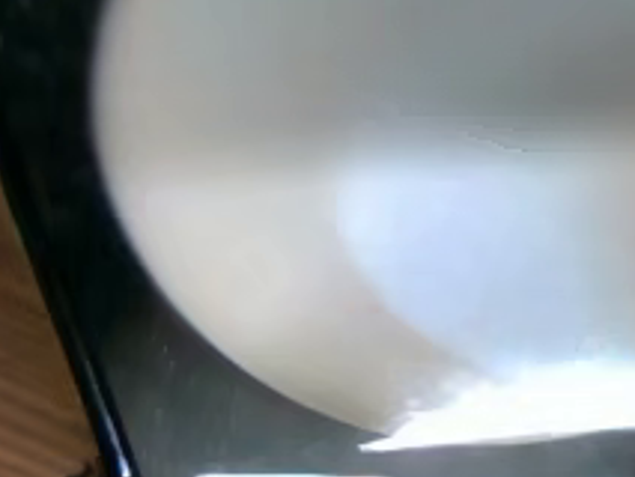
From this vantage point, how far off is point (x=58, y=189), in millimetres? Approximately 81 millimetres.
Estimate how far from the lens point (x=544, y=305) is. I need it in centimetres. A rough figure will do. The depth is 7 centimetres.
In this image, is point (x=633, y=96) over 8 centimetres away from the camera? no
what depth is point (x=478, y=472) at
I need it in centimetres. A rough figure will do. Its depth is about 9 centimetres.
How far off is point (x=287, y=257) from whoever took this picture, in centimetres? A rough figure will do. That's 8 centimetres.
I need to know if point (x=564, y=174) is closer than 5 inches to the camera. yes
